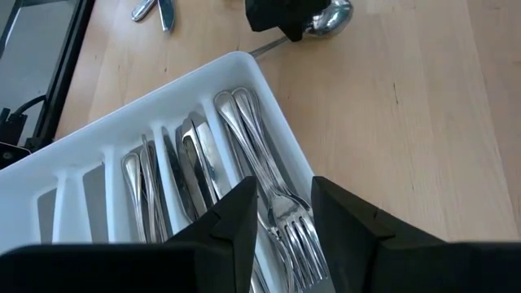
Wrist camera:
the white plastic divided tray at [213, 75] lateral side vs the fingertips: left
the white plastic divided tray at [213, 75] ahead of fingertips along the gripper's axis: 168 millimetres
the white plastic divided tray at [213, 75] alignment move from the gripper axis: left: 57 millimetres and up: 31 millimetres
